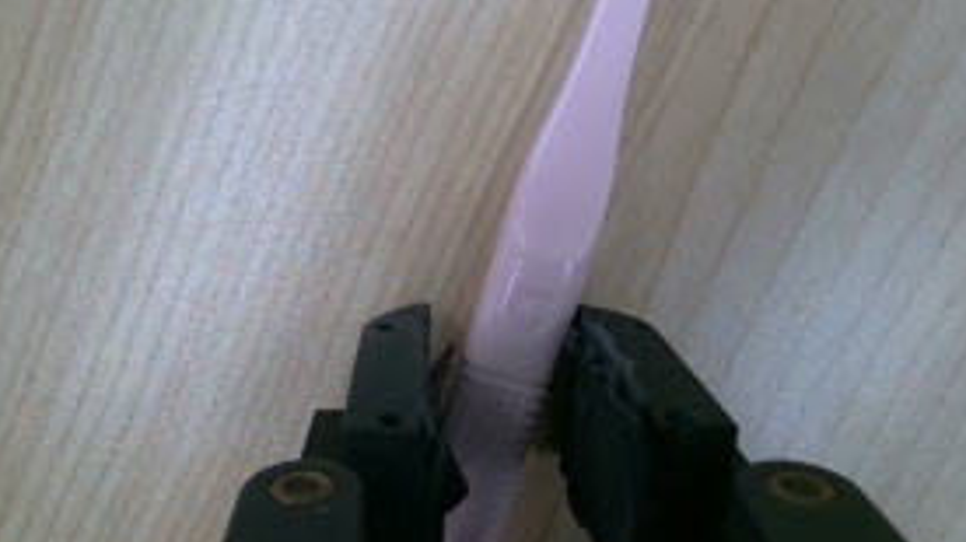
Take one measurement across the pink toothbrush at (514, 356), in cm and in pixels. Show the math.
True size ≈ 1.1 cm
Edge pixels: (463, 340), (550, 368)
Size in the image = √((550 − 463)² + (368 − 340)²) = 91 px
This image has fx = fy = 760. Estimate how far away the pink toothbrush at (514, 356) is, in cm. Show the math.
Distance = focal length × true size / size in the image = 760 × 1.1 / 91 = 9.2 cm
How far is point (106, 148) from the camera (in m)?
0.101
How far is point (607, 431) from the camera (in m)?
0.081
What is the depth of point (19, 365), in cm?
10.9
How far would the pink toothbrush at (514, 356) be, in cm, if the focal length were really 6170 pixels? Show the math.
Distance = focal length × true size / size in the image = 6170 × 1.1 / 91 = 74.6 cm
